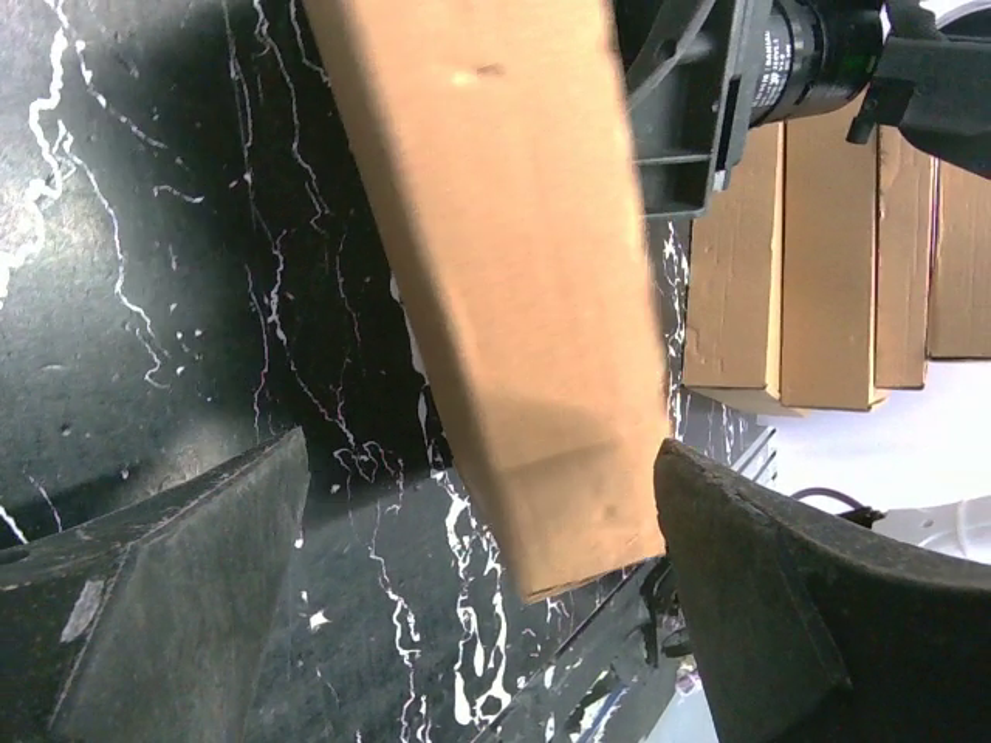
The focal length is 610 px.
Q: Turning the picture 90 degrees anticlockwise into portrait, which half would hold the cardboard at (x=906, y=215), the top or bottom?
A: top
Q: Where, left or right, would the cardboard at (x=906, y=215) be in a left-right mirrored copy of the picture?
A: left
